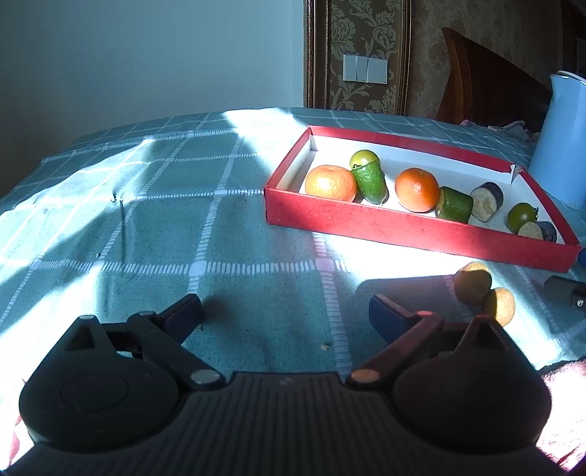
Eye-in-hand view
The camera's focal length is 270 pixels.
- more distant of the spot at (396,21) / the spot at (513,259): The spot at (396,21)
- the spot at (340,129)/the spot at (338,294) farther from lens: The spot at (340,129)
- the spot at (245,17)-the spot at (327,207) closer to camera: The spot at (327,207)
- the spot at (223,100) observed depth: 755mm
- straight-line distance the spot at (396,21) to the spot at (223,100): 661mm
